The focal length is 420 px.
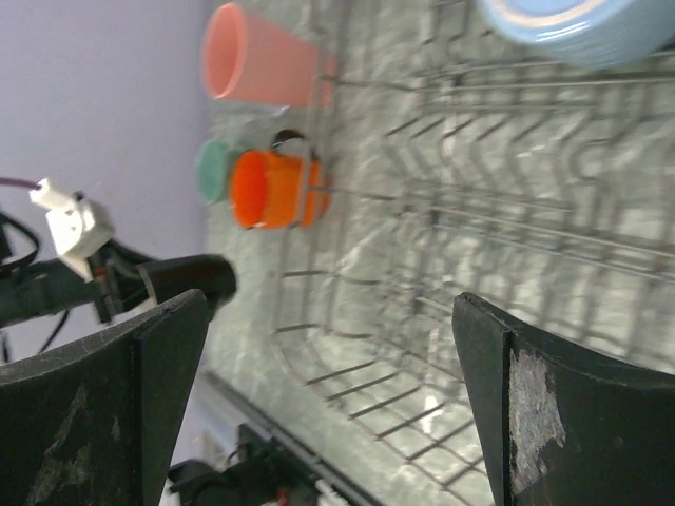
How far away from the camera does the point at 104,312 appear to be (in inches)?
17.67

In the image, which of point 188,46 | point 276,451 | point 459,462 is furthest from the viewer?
point 188,46

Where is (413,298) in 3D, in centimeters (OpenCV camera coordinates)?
(6.6, 4.7, 39.9)

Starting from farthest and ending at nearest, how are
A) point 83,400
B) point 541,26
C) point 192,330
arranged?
point 541,26
point 192,330
point 83,400

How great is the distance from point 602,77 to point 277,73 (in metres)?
0.280

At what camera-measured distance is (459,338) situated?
5.64 inches

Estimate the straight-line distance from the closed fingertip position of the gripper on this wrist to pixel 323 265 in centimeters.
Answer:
35.2

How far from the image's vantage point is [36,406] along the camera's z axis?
0.208 ft

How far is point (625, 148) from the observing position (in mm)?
265

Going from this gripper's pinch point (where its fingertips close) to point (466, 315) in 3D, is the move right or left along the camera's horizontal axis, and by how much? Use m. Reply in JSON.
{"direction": "right", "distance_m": 0.043}

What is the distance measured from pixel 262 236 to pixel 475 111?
0.359 m

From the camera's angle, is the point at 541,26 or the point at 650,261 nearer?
the point at 541,26

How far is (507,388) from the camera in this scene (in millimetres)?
103

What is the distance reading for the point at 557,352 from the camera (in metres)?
0.090

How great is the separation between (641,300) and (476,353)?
7.92 inches

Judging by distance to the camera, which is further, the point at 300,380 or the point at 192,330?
the point at 300,380

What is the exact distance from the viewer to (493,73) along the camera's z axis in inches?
12.99

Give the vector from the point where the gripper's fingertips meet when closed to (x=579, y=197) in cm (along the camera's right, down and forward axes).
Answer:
(16.6, -5.3, 13.7)

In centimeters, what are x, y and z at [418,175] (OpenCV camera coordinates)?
(6.8, -7.0, 39.0)

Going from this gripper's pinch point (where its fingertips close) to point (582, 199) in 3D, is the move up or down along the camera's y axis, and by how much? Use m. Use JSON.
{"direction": "up", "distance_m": 0.052}

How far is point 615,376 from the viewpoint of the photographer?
0.072 m

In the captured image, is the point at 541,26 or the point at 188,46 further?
the point at 188,46

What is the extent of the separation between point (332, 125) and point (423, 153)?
13.9 cm

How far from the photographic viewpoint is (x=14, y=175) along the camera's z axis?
1.946 ft

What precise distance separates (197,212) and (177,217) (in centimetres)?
3.8

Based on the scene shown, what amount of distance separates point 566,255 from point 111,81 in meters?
0.700

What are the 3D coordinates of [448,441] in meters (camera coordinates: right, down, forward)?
(0.094, 0.174, 0.375)
